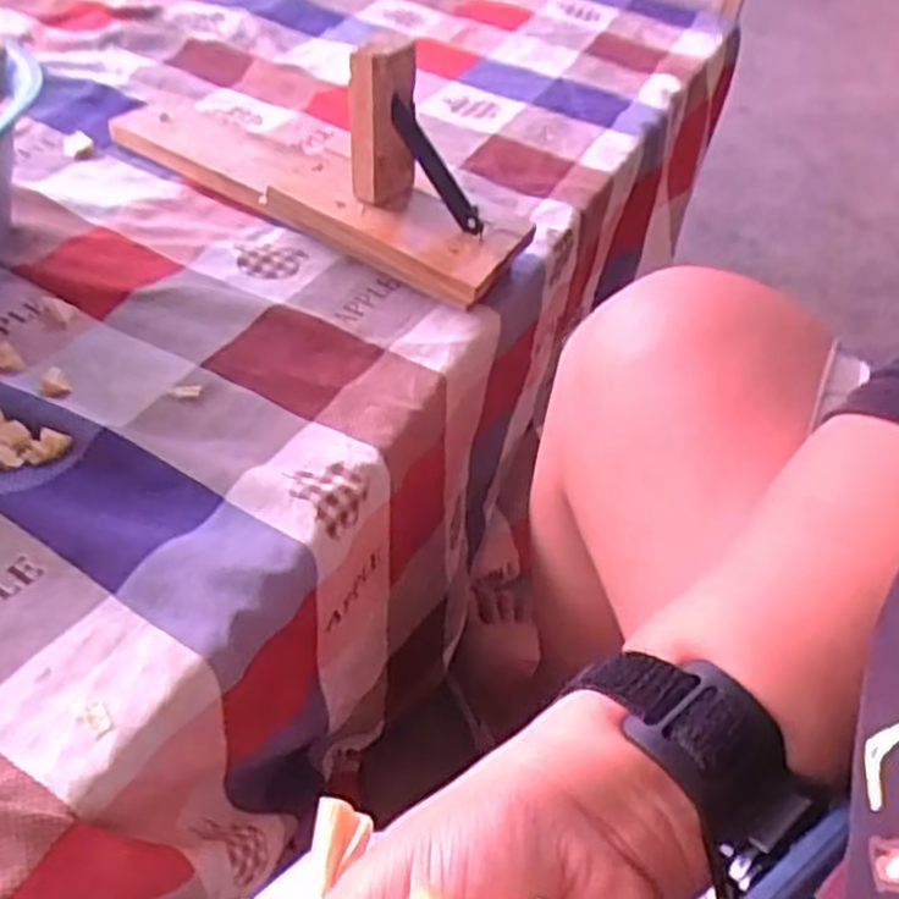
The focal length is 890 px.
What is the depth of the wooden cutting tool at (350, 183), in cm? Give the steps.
Edges: (109, 120), (482, 298)
True span across the view ≈ 27.4 cm
Span in pixels = sqrt((482 - 109)^2 + (298 - 120)^2) = 413 px
Distance from the camera = focal length * true span / span in pixels = 890 * 27.4 / 413 = 59.0 cm
